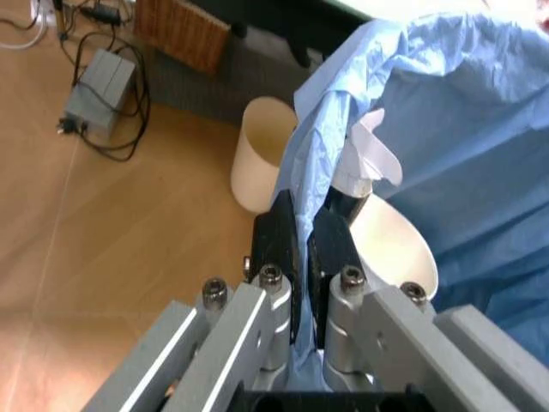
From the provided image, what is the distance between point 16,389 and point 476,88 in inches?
35.67

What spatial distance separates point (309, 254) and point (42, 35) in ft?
4.36

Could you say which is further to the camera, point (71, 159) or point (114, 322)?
point (71, 159)

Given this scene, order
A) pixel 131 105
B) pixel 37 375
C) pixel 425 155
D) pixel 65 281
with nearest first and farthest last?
pixel 425 155, pixel 37 375, pixel 65 281, pixel 131 105

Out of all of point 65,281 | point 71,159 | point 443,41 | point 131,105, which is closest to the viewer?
point 443,41

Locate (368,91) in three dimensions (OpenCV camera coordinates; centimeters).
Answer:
(4.3, -3.8, 12.3)

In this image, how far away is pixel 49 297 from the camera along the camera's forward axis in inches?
28.23

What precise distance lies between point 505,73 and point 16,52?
1.32 m

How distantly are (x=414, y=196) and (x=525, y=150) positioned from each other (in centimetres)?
7.1

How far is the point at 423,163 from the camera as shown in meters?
0.20

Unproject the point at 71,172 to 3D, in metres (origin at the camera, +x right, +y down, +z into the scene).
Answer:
(-0.626, -0.081, 0.859)

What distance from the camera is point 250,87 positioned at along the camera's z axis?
1144mm

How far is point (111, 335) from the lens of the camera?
72.5 centimetres

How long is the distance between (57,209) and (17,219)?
0.295 feet

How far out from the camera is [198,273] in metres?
0.88

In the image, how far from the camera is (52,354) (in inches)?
26.42

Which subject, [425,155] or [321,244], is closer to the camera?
[321,244]

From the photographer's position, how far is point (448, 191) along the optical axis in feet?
0.69

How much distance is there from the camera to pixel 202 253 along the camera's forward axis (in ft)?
2.99

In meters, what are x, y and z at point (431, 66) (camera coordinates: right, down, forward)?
(0.082, -0.054, 0.142)

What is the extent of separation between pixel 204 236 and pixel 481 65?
871 millimetres

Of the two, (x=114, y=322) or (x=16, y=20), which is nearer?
(x=114, y=322)

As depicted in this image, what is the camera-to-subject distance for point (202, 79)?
1.08m
